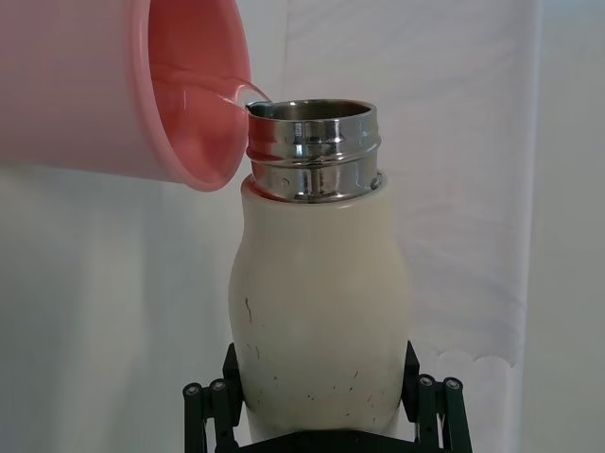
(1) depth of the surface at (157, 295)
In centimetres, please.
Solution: Roughly 23.2 centimetres.
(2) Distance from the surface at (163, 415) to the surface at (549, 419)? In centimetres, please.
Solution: roughly 44.3 centimetres
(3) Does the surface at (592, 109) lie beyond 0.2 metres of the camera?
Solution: Yes.
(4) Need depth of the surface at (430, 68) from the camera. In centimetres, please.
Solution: The depth is 42.0 centimetres.
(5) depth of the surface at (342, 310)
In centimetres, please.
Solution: Somewhere near 11.7 centimetres.
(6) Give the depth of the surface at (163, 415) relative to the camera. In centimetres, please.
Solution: 24.5 centimetres from the camera.
